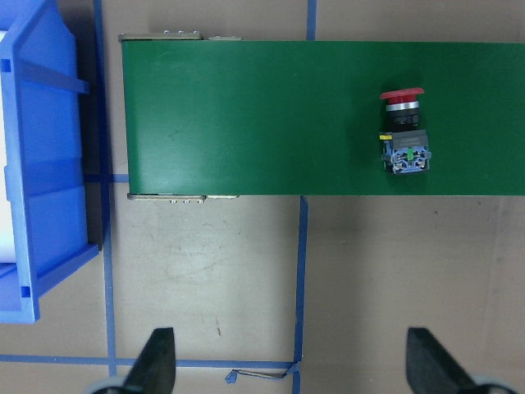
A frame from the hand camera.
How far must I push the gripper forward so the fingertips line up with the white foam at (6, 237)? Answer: About 10.8 in, forward only.
